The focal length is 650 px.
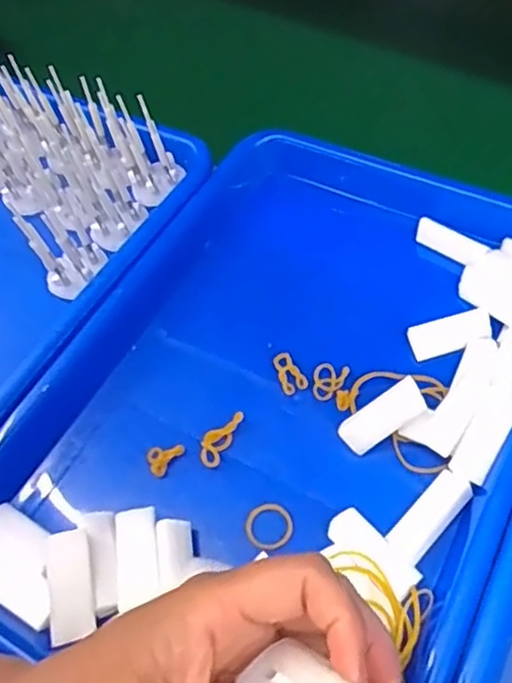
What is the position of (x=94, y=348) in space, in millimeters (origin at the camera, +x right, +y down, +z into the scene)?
(-90, 2, 391)

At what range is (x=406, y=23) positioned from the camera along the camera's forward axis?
131.2 centimetres

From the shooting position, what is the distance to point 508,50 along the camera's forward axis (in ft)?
4.488

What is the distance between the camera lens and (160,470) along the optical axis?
36.4 centimetres

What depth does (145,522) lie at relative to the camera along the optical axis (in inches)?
13.31

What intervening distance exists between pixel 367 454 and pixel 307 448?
0.032 metres

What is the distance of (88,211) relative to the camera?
440 mm

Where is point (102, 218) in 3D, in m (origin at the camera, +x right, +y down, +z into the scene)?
(-0.099, -0.082, 0.437)

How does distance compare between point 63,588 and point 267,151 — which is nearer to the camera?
point 63,588

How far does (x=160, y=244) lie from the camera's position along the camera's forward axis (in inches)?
16.30

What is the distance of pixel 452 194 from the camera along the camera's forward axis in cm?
40.0

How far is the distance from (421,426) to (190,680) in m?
0.161

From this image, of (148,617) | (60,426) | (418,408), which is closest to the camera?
(148,617)

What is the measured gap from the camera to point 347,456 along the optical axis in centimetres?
35.2

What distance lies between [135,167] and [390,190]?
0.568 feet

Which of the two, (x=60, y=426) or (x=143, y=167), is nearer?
(x=60, y=426)

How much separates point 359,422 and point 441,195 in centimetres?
16.2

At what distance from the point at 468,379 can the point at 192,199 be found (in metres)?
0.213

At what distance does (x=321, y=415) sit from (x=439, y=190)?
165mm

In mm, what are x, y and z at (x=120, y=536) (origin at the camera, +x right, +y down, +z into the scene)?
(-63, 91, 339)

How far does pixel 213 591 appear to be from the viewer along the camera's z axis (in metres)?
0.233

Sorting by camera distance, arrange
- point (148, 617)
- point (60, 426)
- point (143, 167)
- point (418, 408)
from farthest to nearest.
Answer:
point (143, 167)
point (60, 426)
point (418, 408)
point (148, 617)

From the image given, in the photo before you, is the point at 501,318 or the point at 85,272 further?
the point at 85,272
